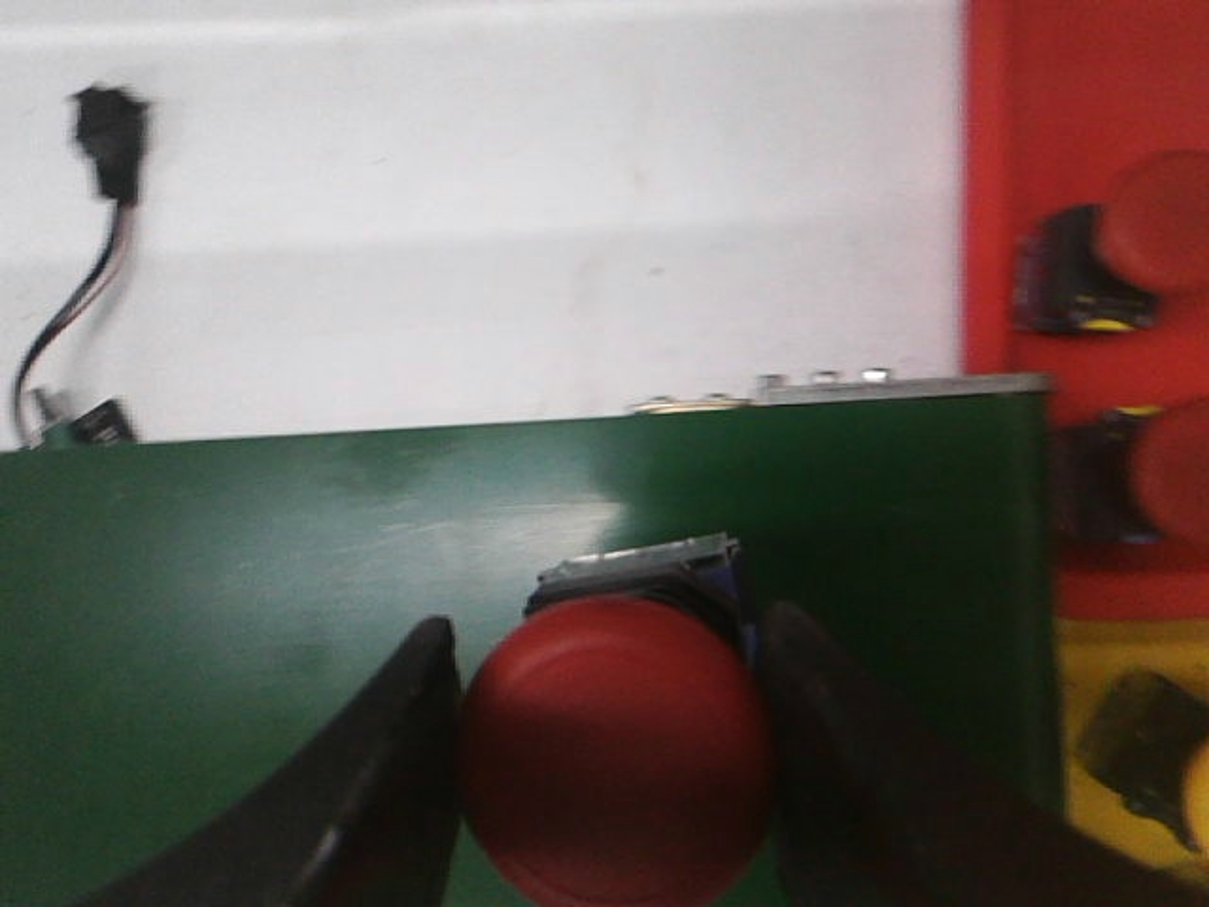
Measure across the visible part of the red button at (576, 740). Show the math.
Actual size ≈ 3.3 cm
Edge pixels: (459, 759), (763, 712)
Size in pixels = sqrt((763 - 459)^2 + (759 - 712)^2) = 308 px
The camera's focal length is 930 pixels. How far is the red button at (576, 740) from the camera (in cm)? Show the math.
Depth = focal length * actual size / size in pixels = 930 * 3.3 / 308 = 10.0 cm
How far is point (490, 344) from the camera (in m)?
0.328
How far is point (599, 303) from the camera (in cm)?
32.6
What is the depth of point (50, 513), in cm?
26.2
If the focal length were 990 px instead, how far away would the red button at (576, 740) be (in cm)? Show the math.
Depth = focal length * actual size / size in pixels = 990 * 3.3 / 308 = 10.6 cm
